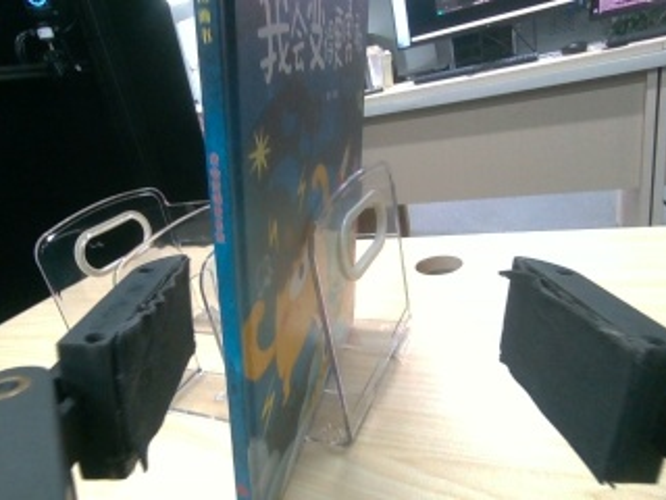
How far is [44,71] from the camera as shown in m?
1.39

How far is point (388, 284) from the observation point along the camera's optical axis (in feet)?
1.22

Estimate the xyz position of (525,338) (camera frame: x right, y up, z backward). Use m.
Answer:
(0.040, -0.018, -0.096)

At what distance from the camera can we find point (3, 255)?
129.7 centimetres

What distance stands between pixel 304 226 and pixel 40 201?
1511 mm

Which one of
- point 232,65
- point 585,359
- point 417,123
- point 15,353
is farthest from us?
point 417,123

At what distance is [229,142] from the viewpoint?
13.4 centimetres

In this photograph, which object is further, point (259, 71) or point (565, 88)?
point (565, 88)

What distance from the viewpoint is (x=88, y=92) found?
5.061 ft

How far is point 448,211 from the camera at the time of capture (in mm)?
2198

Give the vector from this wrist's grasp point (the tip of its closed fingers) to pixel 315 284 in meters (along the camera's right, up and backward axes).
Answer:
(-0.011, -0.011, -0.123)

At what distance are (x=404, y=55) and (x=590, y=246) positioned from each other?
1768 millimetres

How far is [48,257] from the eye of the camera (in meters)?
0.34

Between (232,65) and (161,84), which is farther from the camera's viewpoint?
(161,84)

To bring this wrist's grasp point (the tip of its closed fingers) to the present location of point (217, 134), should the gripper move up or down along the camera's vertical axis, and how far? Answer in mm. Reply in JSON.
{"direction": "up", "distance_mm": 41}

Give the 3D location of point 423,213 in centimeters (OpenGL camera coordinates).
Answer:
(42.8, 17.4, -219.2)

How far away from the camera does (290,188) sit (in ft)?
0.63

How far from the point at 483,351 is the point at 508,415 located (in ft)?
0.22

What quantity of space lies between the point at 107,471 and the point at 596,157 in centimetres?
164.3

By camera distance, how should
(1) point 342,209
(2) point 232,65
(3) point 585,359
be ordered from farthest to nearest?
(1) point 342,209, (2) point 232,65, (3) point 585,359

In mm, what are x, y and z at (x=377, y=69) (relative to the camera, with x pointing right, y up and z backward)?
(177, 722, -1825)

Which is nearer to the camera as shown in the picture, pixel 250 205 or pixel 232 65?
pixel 232 65

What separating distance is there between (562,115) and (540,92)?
3.90 inches

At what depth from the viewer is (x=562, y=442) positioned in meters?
0.26

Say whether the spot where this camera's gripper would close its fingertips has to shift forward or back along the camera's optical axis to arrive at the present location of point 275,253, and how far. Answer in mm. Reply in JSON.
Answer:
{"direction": "forward", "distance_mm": 72}

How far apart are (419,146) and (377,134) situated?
0.518ft

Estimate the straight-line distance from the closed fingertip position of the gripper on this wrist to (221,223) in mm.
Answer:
51
